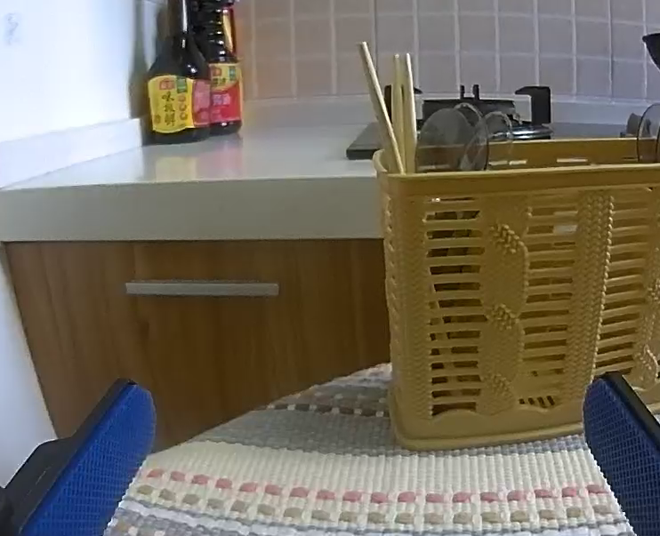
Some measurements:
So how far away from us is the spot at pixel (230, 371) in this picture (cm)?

The depth is 50.6 cm.

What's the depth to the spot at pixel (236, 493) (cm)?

It's roughly 25.4 cm from the lens.

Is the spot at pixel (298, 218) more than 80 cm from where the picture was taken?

No.

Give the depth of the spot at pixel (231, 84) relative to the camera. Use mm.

It's 855 mm away.

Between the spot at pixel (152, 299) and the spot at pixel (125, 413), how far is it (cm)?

Around 40.4 cm.

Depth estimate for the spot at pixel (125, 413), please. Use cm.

Depth: 10.3 cm.

